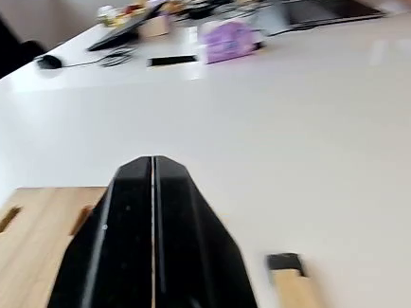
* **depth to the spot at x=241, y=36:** 66.4 centimeters.
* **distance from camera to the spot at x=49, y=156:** 40.6 centimeters.
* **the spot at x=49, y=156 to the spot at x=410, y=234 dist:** 42.9 centimeters.
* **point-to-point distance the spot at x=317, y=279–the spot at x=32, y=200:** 28.5 centimeters.
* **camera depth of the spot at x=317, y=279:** 23.8 centimeters.
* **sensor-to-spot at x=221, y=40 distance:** 66.1 centimeters.
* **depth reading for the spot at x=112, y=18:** 122.6 centimeters.
